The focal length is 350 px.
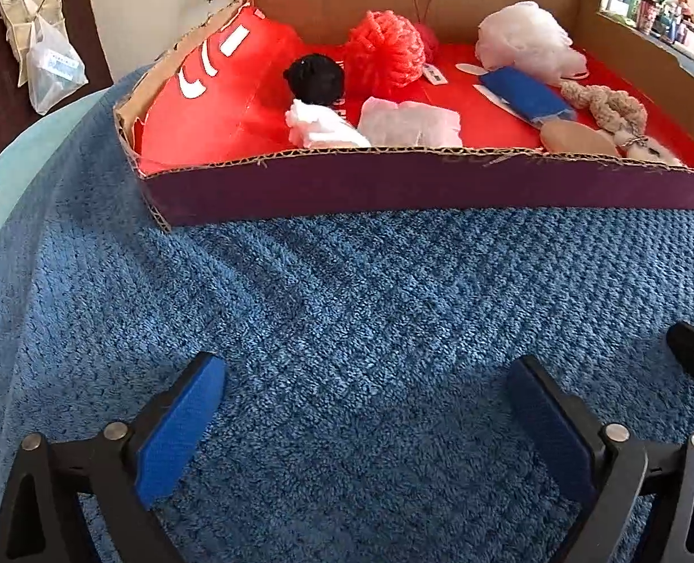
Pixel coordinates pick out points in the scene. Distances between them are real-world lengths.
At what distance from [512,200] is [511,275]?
0.120 ft

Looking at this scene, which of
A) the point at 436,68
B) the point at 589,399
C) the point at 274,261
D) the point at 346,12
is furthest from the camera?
the point at 346,12

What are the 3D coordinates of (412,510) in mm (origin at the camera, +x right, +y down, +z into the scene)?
(18, 66, 82)

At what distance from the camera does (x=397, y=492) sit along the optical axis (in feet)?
0.28

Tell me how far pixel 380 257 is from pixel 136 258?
0.11 metres

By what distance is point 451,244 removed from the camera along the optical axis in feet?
0.44

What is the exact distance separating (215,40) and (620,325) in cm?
28.0

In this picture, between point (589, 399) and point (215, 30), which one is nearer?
point (589, 399)

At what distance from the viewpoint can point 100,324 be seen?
0.389ft

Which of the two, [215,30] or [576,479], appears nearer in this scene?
[576,479]

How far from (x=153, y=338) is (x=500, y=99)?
0.25m

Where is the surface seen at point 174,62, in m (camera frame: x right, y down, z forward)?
(-0.091, -0.110, 0.137)

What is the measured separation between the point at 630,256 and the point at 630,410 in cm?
7.8

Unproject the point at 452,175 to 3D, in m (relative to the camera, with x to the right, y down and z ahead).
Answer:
(0.039, -0.039, 0.120)

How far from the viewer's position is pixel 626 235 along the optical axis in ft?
0.44

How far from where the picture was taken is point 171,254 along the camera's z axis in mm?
137

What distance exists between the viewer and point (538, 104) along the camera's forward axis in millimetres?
181

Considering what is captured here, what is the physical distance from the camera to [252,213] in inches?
5.54

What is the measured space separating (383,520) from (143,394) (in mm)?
89

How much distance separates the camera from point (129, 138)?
4.14 inches

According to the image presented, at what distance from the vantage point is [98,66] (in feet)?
3.10

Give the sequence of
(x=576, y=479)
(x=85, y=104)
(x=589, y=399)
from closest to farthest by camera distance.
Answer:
1. (x=576, y=479)
2. (x=589, y=399)
3. (x=85, y=104)
